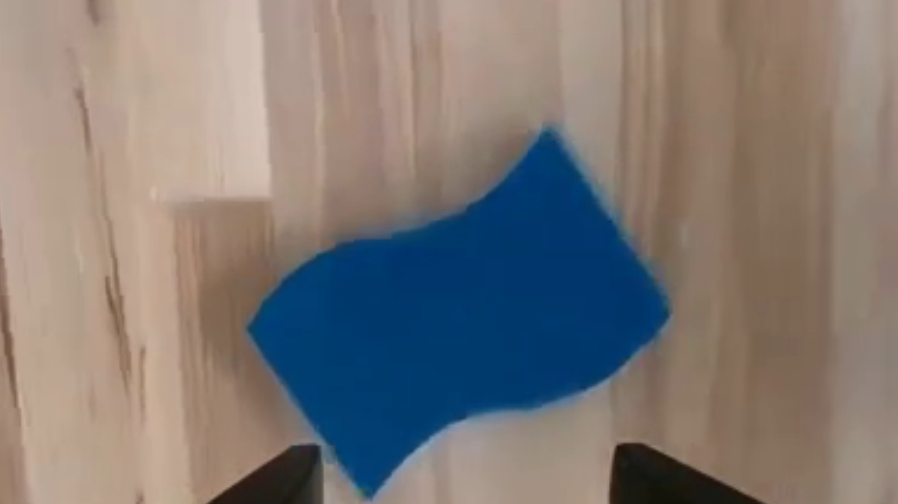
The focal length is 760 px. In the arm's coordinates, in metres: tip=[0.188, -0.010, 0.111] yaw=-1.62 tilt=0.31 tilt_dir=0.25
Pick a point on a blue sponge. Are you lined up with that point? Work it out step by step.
Blue sponge: pixel (477, 315)
Where the gripper would land: (479, 385)
Error right in the picture ≈ -0.001 m
Error up in the picture ≈ 0.019 m
Picture right, in the arm's axes = (cos(yaw), sin(yaw)) = (cos(-1.62), sin(-1.62)) = (-0.049, -0.999)
Picture up, in the arm's axes = (-sin(yaw), cos(yaw)) = (0.999, -0.049)
Move = error right × picture right + error up × picture up = -0.001 × (-0.049, -0.999) + 0.019 × (0.999, -0.049) = (0.019, 0.000) m
Target = tip + move = (0.188, -0.010) + (0.019, 0.000) = (0.207, -0.010) m
Length of the move = √(0.019² + 0.000²) = 0.019 m
Lined up (within 0.02 m)? 0.019 < 0.02, so yes
